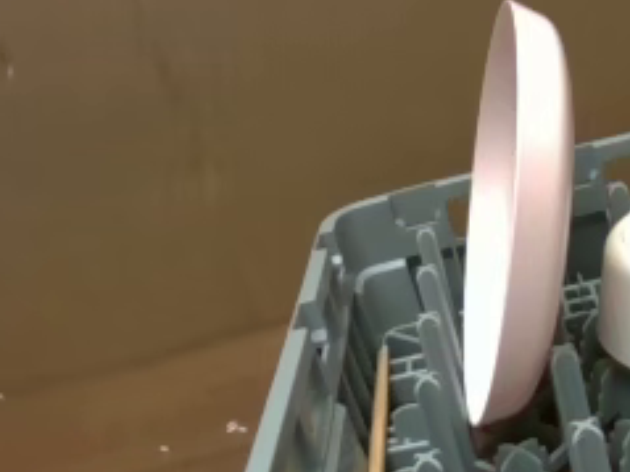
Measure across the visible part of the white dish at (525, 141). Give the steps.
True span ≈ 15.6 cm
Opposite edges: (501, 417), (536, 13)
Span in pixels = √((536 − 501)² + (417 − 13)²) = 406 px
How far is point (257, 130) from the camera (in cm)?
58.8
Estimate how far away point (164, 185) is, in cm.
60.4
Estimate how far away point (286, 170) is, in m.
0.601
